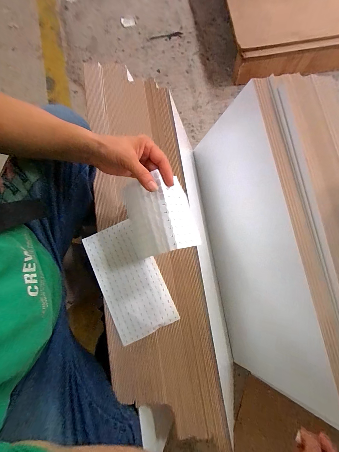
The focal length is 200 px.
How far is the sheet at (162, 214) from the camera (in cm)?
31.8
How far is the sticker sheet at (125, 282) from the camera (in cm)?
41.3
